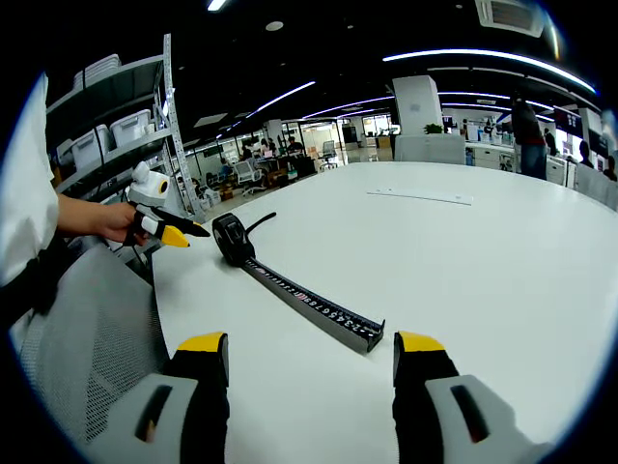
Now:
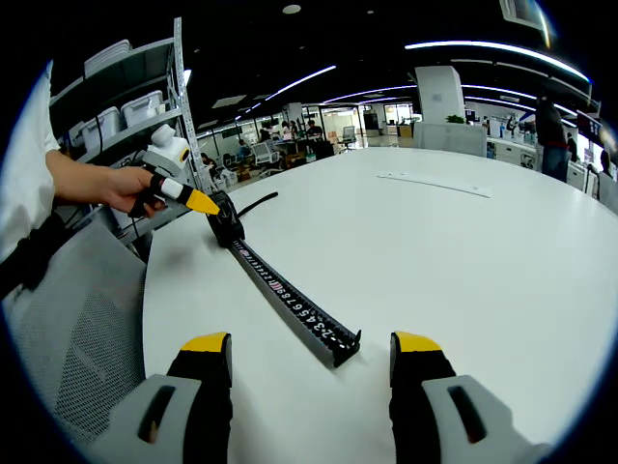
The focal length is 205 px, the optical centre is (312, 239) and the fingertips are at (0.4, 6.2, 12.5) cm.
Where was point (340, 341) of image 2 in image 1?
[369, 331]
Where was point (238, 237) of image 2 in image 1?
[249, 256]
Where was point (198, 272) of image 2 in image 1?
[212, 290]
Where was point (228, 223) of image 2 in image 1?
[240, 244]
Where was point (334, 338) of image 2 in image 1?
[363, 330]
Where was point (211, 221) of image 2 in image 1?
[220, 243]
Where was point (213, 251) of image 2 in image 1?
[226, 271]
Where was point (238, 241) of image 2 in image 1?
[250, 260]
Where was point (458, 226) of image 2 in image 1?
[447, 234]
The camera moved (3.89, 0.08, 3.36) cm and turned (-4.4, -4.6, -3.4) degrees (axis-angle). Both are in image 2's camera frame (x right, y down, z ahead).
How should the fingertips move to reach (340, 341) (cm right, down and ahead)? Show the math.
In image 1: (369, 331)
Lens distortion: too large to triangulate
Depth by eye ~ 12.8 cm
Right of the camera ~ 1.9 cm
Down from the camera ~ 7.0 cm
Offset = (right, down, depth) - fingertips = (1.9, 7.0, 12.8) - (0.4, 6.2, 12.5) = (1.5, 0.8, 0.3) cm
If I closed now, would that point be between the fingertips? yes
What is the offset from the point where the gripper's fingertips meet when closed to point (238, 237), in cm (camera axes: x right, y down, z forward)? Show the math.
In image 1: (249, 256)
Lens distortion: too large to triangulate
Depth by eye ~ 31.4 cm
Right of the camera ~ -12.0 cm
Down from the camera ~ -0.3 cm
Offset = (right, down, depth) - fingertips = (-12.0, -0.3, 31.4) - (0.4, 6.2, 12.5) = (-12.4, -6.5, 18.9) cm
If I closed now, would that point be between the fingertips? no
